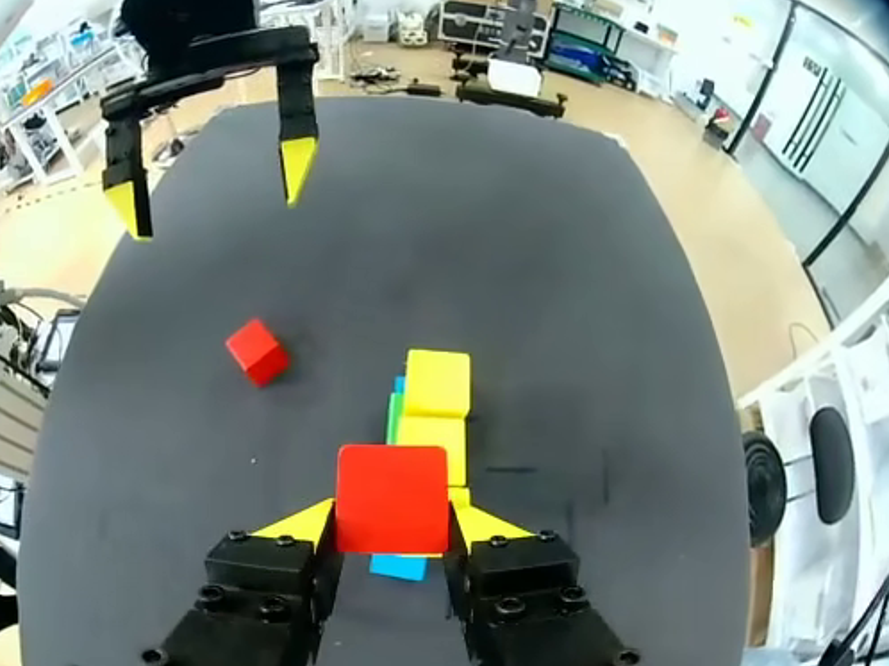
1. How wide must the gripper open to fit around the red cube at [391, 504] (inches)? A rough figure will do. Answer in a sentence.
Measured across, the red cube at [391, 504] comes to 1 in.
